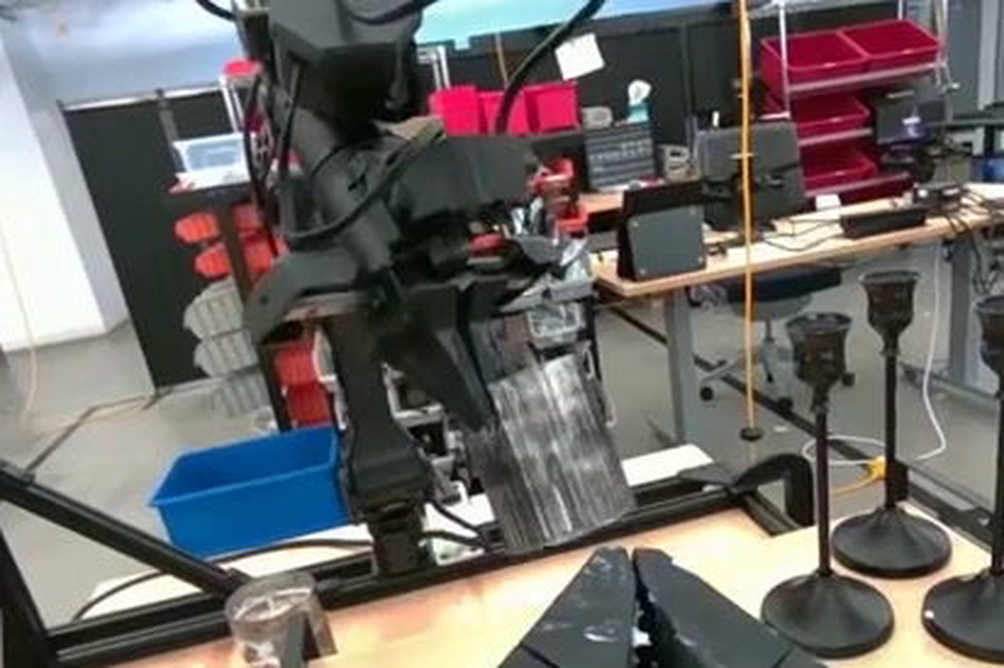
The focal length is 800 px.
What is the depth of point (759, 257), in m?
2.496
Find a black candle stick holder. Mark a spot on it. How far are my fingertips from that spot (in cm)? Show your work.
Where the fingertips would meet: pixel (625, 580), depth ≈ 10.9 cm
Black candle stick holder: pixel (893, 544), depth ≈ 46.6 cm
Ahead = object depth − fingertip depth = 46.6 − 10.9 = 35.7 cm
Right of the fingertips ≈ 19.3 cm
Down from the fingertips ≈ 4.0 cm
Total distance = √(ahead² + right² + down²) = √(35.7² + 19.3² + 4.0²) = 40.8 cm
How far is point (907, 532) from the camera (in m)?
0.471
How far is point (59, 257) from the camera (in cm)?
490.2
